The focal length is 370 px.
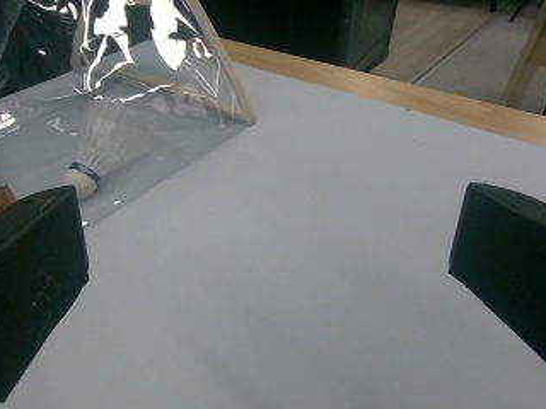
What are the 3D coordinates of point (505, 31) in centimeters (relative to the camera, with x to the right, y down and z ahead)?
(145.3, -108.8, 244.2)

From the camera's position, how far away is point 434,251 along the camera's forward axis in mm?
249

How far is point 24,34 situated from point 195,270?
30.9 cm

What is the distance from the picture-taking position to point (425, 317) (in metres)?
0.214

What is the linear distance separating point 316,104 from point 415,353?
266 mm

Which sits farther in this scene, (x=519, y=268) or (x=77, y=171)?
(x=77, y=171)

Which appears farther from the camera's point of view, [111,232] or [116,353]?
[111,232]

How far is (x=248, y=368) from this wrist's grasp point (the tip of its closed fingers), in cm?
11.3

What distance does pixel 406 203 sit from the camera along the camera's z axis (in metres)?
0.282

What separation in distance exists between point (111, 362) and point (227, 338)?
6.4 cm

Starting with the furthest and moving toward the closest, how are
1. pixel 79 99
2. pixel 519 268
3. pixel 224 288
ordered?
1. pixel 79 99
2. pixel 224 288
3. pixel 519 268

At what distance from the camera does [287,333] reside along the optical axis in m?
0.207

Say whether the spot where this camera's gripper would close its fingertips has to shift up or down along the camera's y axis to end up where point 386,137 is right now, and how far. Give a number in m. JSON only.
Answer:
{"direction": "up", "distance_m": 0.068}

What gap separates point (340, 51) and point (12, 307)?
1.693 metres

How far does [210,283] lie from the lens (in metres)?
0.230

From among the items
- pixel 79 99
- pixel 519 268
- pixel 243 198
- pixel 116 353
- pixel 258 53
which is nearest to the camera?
pixel 519 268

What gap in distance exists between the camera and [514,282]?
8.1 cm

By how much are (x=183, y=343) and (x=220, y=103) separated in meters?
0.246

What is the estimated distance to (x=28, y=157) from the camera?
33.2cm

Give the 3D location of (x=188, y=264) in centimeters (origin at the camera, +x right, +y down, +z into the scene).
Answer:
(-5.6, 4.0, 24.1)

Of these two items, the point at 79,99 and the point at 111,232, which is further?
the point at 79,99

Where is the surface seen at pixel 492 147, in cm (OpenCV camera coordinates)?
(18.6, -4.9, 33.1)

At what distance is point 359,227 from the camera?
0.868ft

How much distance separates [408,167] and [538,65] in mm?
1242

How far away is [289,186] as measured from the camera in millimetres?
298

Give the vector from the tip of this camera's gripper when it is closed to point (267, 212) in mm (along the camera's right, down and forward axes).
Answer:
(-4, -1, 164)

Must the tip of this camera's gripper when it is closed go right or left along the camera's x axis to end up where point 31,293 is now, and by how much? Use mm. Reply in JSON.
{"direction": "left", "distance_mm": 43}
